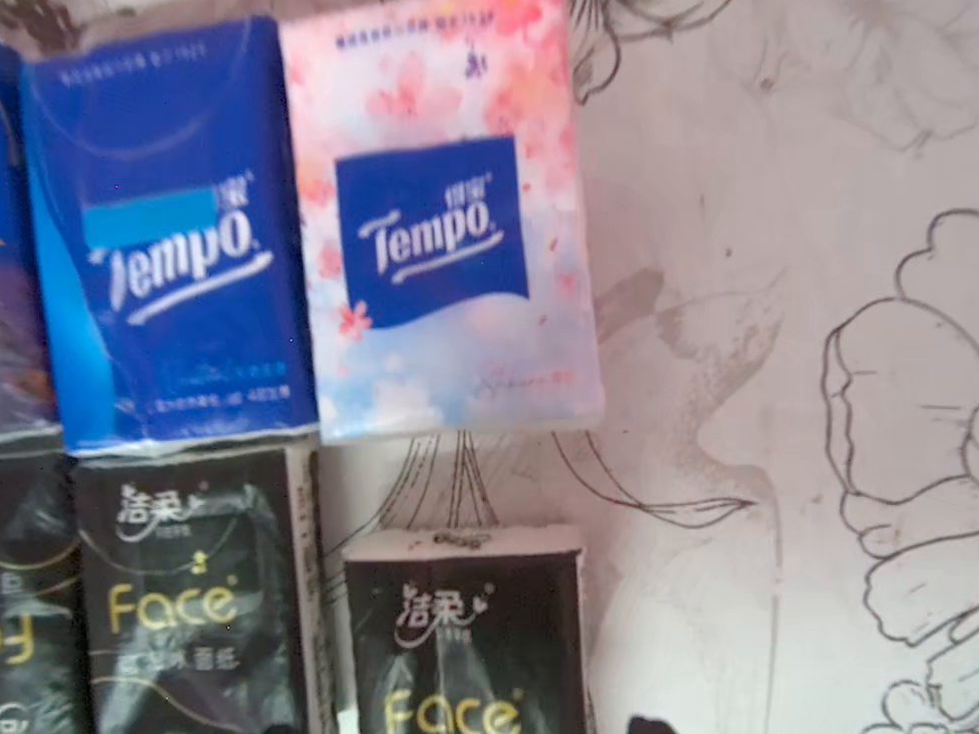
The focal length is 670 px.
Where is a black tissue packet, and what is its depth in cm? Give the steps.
Position in the image: (464, 603)
Edge pixels: (361, 728), (589, 711)
Size in the image = sqrt((589 - 361)^2 + (728 - 711)^2) = 229 px
Physical size ≈ 4.3 cm
Distance from the camera = focal length * physical size / size in the image = 670 * 4.3 / 229 = 12.6 cm
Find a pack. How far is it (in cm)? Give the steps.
Position in the image: (158, 117)
Edge pixels: (37, 249), (295, 223)
Size in the image = sqrt((295 - 37)^2 + (249 - 223)^2) = 259 px
Physical size ≈ 5.2 cm
Distance from the camera = focal length * physical size / size in the image = 670 * 5.2 / 259 = 13.5 cm
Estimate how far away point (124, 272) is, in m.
0.128
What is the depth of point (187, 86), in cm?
12.4
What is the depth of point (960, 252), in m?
0.134
